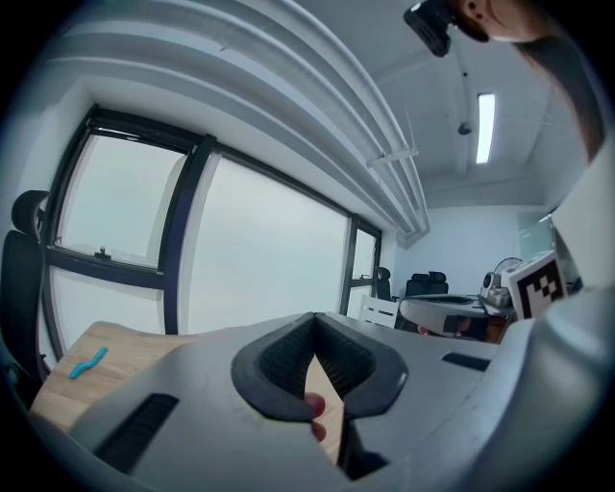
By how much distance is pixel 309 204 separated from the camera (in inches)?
53.68

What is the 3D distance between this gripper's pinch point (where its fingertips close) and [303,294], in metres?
1.28

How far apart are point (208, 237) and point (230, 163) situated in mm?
536

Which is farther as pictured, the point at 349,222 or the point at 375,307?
the point at 349,222

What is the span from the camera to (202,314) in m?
0.77

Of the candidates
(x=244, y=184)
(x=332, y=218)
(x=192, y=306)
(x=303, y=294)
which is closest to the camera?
(x=192, y=306)

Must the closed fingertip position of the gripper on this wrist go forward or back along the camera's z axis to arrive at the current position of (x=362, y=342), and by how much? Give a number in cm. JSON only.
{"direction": "back", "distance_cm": 4.3}

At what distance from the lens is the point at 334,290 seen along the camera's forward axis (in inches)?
63.93

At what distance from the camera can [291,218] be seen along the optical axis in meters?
1.23

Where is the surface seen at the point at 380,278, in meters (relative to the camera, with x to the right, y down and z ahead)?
(0.804, 0.390, 1.530)

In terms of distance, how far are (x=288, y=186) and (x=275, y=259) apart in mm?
627

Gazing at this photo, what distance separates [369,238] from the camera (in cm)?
213.5

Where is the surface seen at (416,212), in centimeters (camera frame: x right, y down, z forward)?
(163.2, -47.5, 188.8)

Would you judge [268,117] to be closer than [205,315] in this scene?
Yes

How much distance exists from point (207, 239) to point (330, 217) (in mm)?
1186

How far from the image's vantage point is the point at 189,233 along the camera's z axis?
2.409ft

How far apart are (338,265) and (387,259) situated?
41.52 inches

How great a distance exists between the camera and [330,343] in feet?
0.29

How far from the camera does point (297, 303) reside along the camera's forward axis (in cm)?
127.2

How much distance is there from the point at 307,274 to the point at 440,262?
2.69 m

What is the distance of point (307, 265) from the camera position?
1.34 meters

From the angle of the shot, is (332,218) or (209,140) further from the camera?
(332,218)

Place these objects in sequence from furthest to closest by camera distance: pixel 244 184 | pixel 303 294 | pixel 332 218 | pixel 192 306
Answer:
pixel 332 218, pixel 303 294, pixel 244 184, pixel 192 306

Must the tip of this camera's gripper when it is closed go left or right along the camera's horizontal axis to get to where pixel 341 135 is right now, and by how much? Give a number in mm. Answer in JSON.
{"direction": "right", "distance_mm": 221}

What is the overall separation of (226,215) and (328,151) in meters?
0.90

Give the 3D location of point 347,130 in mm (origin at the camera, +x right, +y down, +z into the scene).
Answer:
(246, -738, 780)

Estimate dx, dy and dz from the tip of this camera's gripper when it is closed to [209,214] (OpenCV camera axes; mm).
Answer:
(-649, -241, 700)
